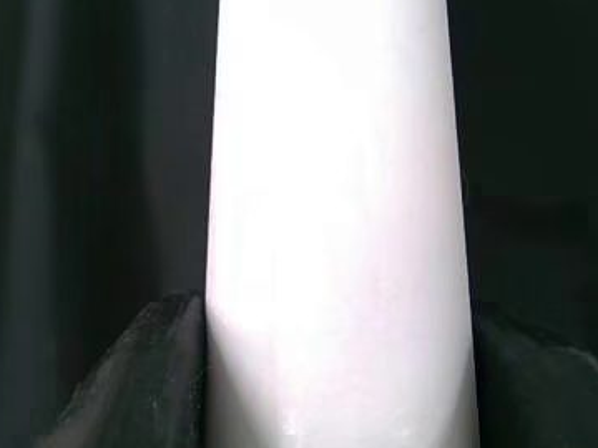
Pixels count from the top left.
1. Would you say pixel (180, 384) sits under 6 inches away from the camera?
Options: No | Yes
Yes
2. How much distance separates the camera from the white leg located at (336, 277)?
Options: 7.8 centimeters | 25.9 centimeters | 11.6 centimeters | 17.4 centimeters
7.8 centimeters
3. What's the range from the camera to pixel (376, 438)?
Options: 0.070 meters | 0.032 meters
0.070 meters
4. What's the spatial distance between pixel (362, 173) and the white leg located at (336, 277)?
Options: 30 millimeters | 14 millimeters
14 millimeters
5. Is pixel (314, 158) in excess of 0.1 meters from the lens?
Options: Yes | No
No
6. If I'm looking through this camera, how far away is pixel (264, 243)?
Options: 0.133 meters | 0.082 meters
0.082 meters
